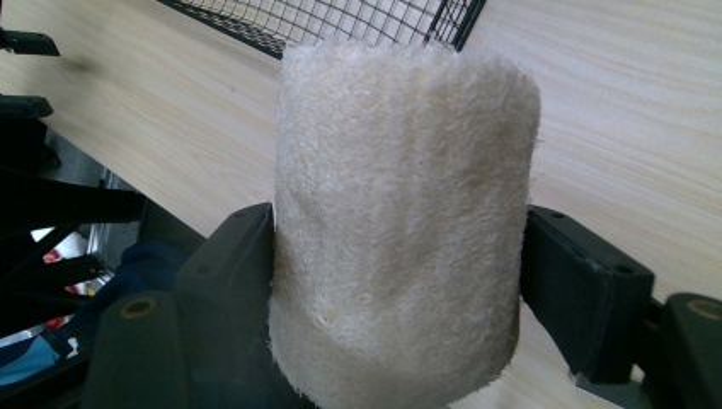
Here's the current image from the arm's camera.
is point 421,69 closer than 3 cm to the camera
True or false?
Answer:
False
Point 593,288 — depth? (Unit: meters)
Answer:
About 0.069 m
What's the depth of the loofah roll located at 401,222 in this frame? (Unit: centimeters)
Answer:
About 7.0 cm
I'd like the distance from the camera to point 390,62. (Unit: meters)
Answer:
About 0.063 m
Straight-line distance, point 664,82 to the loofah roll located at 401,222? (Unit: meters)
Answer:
About 0.240 m
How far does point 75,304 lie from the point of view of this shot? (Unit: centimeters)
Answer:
About 132.6 cm
